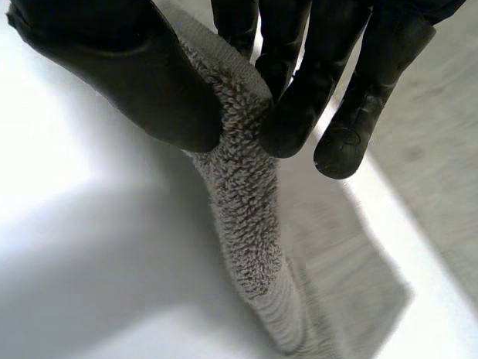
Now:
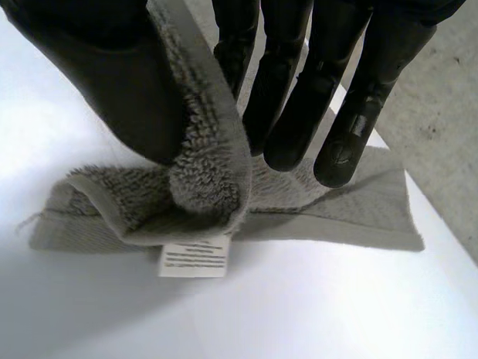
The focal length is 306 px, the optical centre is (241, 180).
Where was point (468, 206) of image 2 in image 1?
[447, 222]
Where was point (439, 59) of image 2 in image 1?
[423, 88]
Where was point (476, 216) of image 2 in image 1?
[453, 231]
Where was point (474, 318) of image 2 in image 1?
[444, 322]
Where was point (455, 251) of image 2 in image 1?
[433, 263]
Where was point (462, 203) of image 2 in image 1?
[441, 220]
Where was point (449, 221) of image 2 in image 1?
[429, 236]
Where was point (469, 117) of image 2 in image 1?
[449, 143]
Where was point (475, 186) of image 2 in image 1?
[453, 205]
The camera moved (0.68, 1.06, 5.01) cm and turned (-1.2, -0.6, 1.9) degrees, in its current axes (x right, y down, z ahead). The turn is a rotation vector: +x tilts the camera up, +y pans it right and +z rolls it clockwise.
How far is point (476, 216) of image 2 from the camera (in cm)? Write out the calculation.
Same point in image 1: (453, 231)
Lens distortion: small
Without the rotation = (453, 231) rotated by (1.2, 0.6, -1.9) degrees = (459, 218)
Disparity in x = 459 - 476 = -17 px
Pixels from centre = 459 - 241 = 218 px
Depth = (focal length * move right - pixels from centre * move ahead) / disparity = (306 * 0.68 - 218 * 5.01) / (-17) = (208.08 - 1092.18) / (-17) = -884.1 / (-17) = 52.0 cm
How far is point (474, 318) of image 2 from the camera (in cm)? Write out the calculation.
Same point in image 1: (444, 322)
Lens distortion: small
Without the rotation = (444, 322) rotated by (1.2, 0.6, -1.9) degrees = (451, 308)
Disparity in x = 451 - 474 = -23 px
Pixels from centre = 451 - 241 = 210 px
Depth = (focal length * move right - pixels from centre * move ahead) / disparity = (306 * 0.68 - 210 * 5.01) / (-23) = (208.08 - 1052.1) / (-23) = -844.02 / (-23) = 36.7 cm
